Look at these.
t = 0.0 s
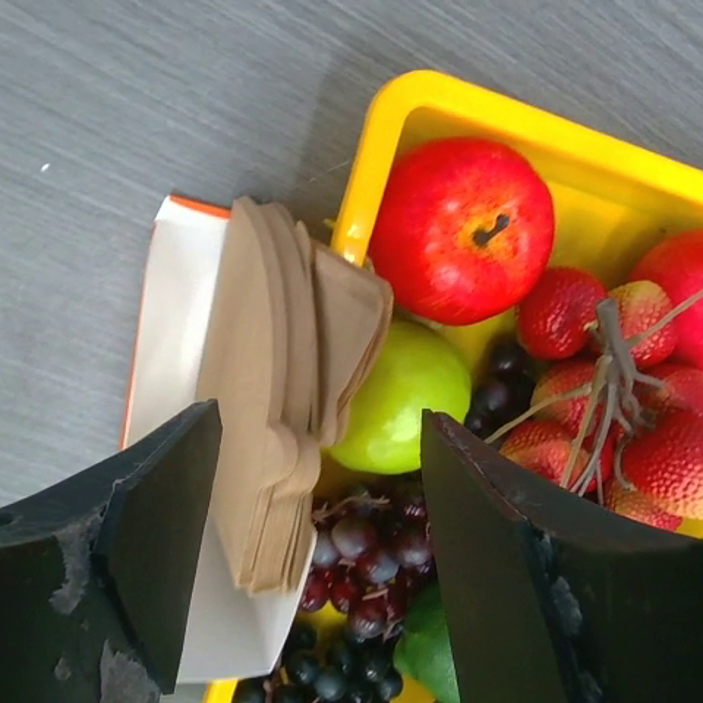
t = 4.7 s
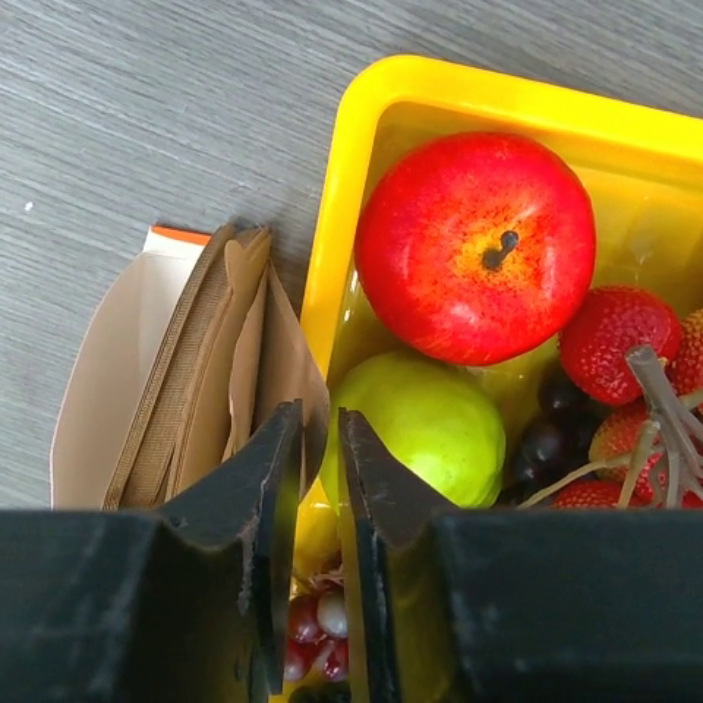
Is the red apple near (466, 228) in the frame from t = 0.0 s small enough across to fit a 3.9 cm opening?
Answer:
No.
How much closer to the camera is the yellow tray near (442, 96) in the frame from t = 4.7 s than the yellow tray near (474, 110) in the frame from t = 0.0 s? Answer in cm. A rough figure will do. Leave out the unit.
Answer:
5
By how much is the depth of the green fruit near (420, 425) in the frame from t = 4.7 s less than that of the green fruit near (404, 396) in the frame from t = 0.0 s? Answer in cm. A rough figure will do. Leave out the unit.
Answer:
4
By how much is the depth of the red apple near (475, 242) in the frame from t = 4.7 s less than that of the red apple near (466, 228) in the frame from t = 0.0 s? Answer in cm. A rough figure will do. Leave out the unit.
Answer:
4
